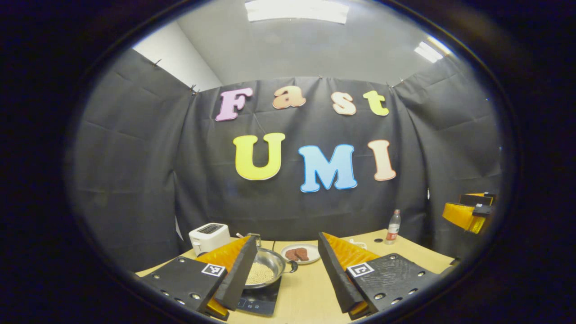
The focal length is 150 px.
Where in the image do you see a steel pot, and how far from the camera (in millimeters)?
(266, 269), 425 millimeters

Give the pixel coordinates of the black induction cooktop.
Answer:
(260, 300)

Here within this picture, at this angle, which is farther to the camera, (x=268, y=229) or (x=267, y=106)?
(x=267, y=106)

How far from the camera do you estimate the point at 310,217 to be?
848mm

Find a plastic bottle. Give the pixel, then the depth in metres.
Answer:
(393, 226), 0.543 metres

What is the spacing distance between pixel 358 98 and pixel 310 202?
105.6 cm

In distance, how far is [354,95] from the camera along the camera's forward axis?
1.032 m

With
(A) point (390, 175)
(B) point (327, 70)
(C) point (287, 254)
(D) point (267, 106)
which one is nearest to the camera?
(C) point (287, 254)

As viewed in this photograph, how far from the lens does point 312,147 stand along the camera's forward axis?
93.9cm

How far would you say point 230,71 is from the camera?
6.575 ft

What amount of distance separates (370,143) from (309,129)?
0.465 m

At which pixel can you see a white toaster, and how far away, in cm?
(209, 235), 50.6 cm

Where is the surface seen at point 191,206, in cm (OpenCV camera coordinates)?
(-71.1, 35.4, 85.1)

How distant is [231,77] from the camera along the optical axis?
2148 millimetres

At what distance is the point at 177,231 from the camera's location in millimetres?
735

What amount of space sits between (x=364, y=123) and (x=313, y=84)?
0.584 meters

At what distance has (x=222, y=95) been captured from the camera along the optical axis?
3.522 ft

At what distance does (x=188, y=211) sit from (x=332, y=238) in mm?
1103

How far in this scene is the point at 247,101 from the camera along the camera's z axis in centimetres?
104.7

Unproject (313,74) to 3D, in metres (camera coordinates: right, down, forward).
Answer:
(0.471, -1.832, 2.067)
